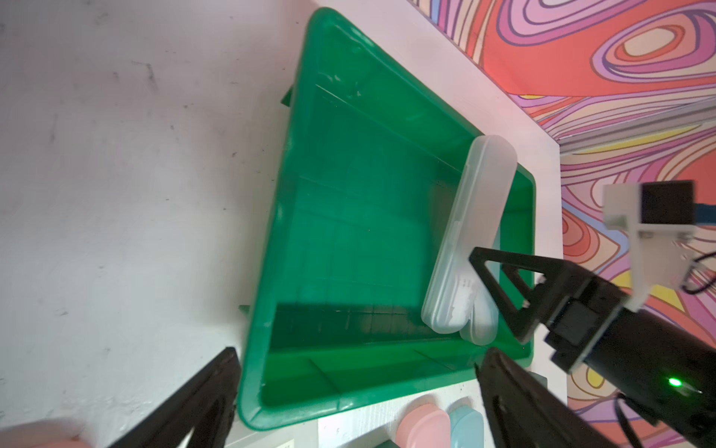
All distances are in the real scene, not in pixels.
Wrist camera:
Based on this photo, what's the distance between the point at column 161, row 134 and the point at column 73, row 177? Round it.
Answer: approx. 5 cm
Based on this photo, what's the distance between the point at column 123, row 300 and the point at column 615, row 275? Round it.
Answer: approx. 85 cm
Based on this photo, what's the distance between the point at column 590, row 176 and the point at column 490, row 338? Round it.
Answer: approx. 56 cm
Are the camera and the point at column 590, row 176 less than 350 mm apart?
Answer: no
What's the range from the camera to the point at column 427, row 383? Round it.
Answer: approx. 21 cm
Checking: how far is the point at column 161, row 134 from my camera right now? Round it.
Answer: approx. 16 cm
